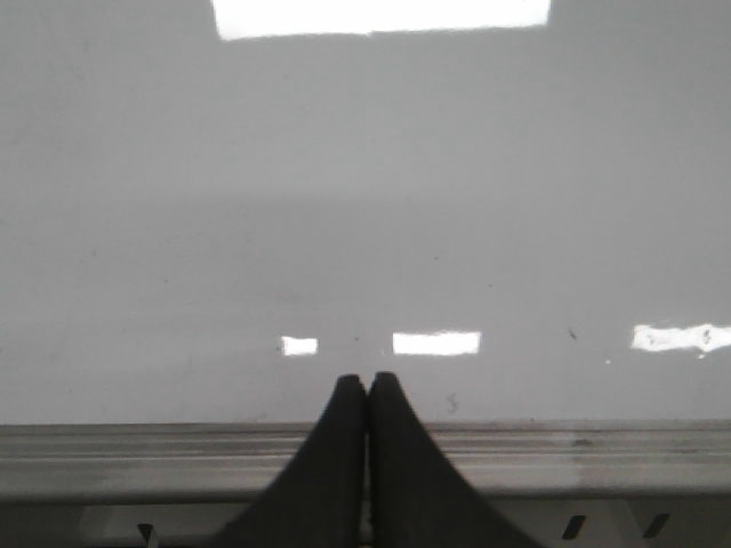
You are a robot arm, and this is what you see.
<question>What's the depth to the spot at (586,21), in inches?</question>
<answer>Approximately 6.5 in.</answer>
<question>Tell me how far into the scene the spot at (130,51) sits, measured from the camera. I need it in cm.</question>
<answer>It's roughly 16.3 cm from the lens.</answer>
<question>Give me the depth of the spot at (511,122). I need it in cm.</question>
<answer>It's about 16.3 cm away.</answer>
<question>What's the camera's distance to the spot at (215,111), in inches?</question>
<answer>Maybe 6.4 in.</answer>
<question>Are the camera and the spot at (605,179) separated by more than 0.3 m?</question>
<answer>Nope</answer>
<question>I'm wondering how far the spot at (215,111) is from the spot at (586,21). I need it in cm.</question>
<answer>approx 11.2 cm</answer>
